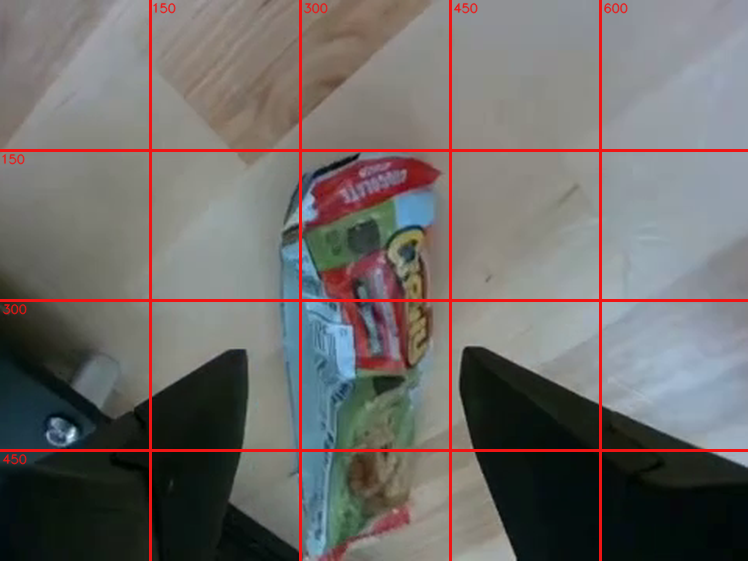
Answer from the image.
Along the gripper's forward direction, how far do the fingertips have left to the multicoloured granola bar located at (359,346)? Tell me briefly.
Still 0.4 inches.
